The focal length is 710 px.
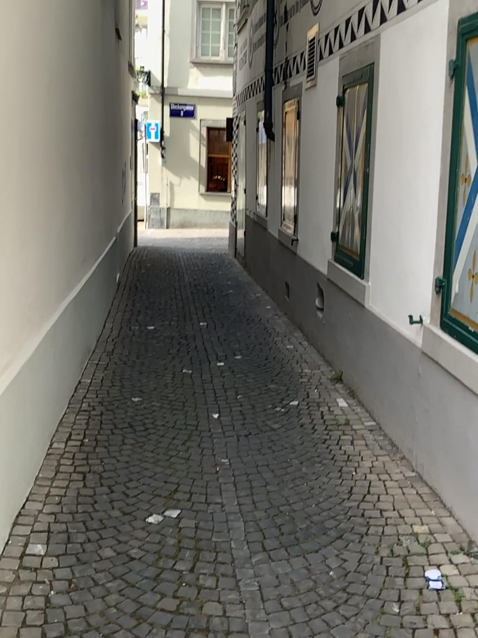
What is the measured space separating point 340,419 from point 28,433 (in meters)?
2.18

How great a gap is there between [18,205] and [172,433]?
77.0 inches

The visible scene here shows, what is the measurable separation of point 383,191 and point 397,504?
78.9 inches

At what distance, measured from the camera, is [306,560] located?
10.5 feet

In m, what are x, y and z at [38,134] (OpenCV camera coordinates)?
(-1.04, -0.96, 3.72)

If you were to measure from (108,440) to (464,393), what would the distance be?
7.39 feet

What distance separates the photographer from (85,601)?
283 cm

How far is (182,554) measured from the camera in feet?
10.6

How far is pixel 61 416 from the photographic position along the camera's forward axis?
473cm

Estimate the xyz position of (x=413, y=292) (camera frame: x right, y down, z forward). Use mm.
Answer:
(1006, -153, 4057)

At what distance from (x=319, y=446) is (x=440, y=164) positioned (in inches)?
75.2

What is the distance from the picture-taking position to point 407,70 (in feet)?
13.2

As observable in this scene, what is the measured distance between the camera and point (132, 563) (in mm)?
3127

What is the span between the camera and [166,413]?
5.05 metres

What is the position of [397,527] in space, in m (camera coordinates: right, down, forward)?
(0.76, 1.00, 3.44)

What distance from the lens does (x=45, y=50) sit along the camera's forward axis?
3.84 m

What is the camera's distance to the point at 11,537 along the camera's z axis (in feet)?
10.6
